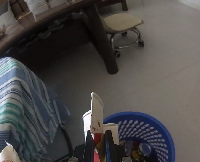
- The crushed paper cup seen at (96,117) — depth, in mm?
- Looking through the camera, the crushed paper cup seen at (96,117) is about 117 millimetres away.
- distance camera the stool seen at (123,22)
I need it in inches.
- Along the camera's viewing axis, the stool seen at (123,22) is 33.0 inches out.
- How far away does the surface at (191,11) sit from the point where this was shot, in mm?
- From where the picture was taken, the surface at (191,11) is about 1295 millimetres away.
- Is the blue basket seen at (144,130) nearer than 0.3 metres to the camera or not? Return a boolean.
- False
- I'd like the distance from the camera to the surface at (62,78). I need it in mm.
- In camera coordinates, the surface at (62,78) has a depth of 933 millimetres.
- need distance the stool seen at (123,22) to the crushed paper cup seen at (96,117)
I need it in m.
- distance from the stool seen at (123,22) to the crushed paper cup seen at (96,117) is roughly 0.856 metres
